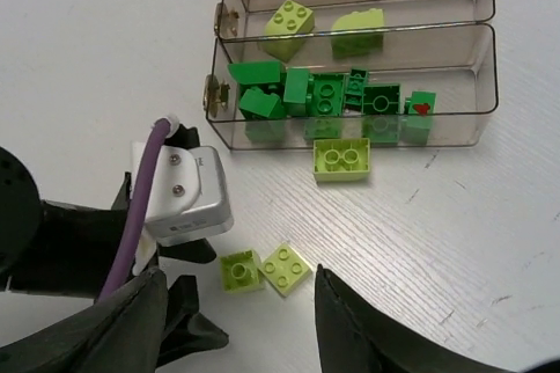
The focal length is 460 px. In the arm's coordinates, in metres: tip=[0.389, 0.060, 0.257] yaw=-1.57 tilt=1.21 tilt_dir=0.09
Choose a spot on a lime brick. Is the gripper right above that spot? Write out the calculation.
Lime brick: at (286, 270)
Going straight down, the gripper lands at: (314, 337)
Gap right in the image ≈ -0.020 m
Gap up in the image ≈ 0.053 m
Image right, in the arm's axes = (cos(yaw), sin(yaw)) = (cos(-1.57), sin(-1.57)) = (0.001, -1.000)
Image up, in the arm's axes = (-sin(yaw), cos(yaw)) = (1.000, 0.001)
Move = gap right × image right + gap up × image up = -0.020 × (0.001, -1.000) + 0.053 × (1.000, 0.001) = (0.053, 0.020) m
New position = tip + move = (0.389, 0.060) + (0.053, 0.020) = (0.442, 0.080) m
Distance to move = √(0.053² + 0.020²) = 0.057 m
Lined up (within 0.02 m)? 0.057 ≥ 0.02, so no
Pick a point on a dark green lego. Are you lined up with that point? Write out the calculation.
Dark green lego: at (358, 77)
Going straight down, the gripper lands at: (314, 337)
Gap right in the image ≈ 0.048 m
Gap up in the image ≈ 0.227 m
Image right, in the arm's axes = (cos(yaw), sin(yaw)) = (cos(-1.57), sin(-1.57)) = (0.001, -1.000)
Image up, in the arm's axes = (-sin(yaw), cos(yaw)) = (1.000, 0.001)
Move = gap right × image right + gap up × image up = 0.048 × (0.001, -1.000) + 0.227 × (1.000, 0.001) = (0.227, -0.048) m
New position = tip + move = (0.389, 0.060) + (0.227, -0.048) = (0.616, 0.012) m
Distance to move = √(0.227² + (-0.048)²) = 0.232 m
Lined up (within 0.02 m)? 0.232 ≥ 0.02, so no
